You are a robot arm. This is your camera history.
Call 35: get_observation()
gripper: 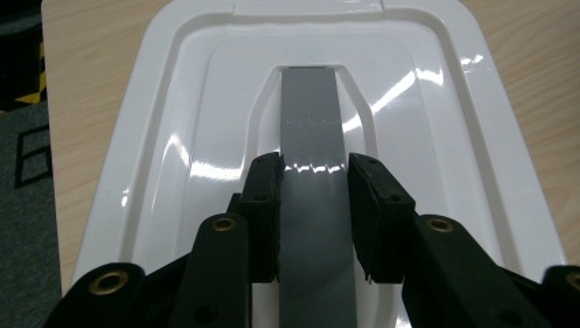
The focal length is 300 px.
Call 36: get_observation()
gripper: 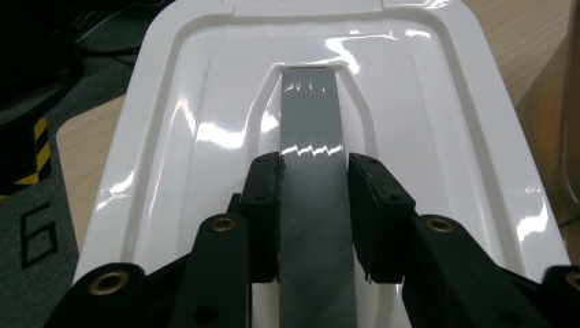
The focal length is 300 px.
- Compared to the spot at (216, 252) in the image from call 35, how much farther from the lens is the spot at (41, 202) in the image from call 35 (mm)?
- Looks like 825 mm.
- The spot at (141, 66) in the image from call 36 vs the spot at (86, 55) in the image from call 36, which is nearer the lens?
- The spot at (141, 66) in the image from call 36, by the look of it.
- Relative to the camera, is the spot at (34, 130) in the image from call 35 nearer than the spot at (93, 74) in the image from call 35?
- No
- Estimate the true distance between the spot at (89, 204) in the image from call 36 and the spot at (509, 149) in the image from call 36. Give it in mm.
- About 359 mm apart.
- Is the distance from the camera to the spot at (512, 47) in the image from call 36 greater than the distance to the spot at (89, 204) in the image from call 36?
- Yes
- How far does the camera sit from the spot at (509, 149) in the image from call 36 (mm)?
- It's about 126 mm away.
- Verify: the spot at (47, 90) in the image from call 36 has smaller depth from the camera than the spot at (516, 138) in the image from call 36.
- No
